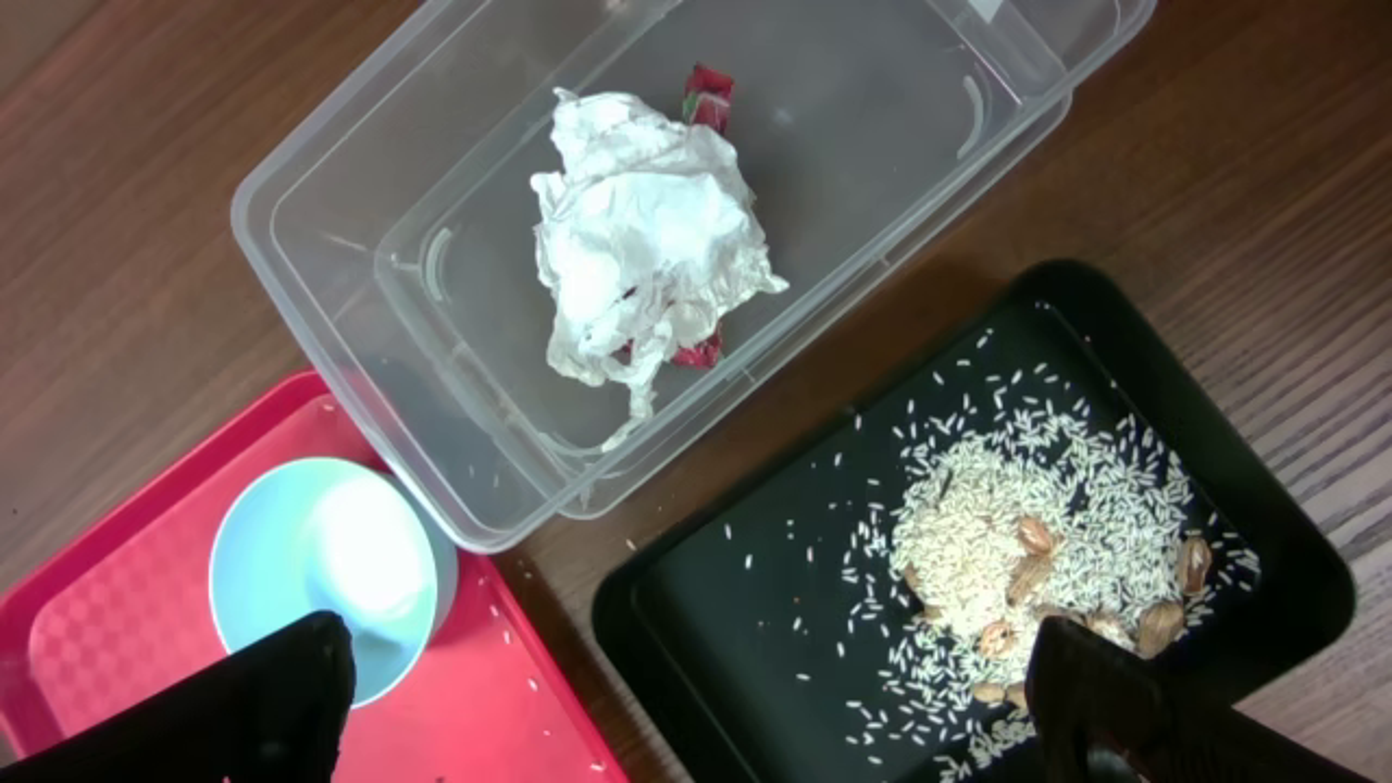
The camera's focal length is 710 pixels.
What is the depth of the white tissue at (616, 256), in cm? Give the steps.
True size ≈ 10.1 cm
Edges: (544, 284), (752, 205)
Size in pixels = √((752 - 544)² + (284 - 205)²) = 222 px
Distance from the camera = focal length · true size / size in pixels = 710 · 10.1 / 222 = 32.3 cm
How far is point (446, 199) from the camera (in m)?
0.371
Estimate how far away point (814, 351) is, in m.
0.348
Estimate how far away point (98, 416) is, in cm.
41.0
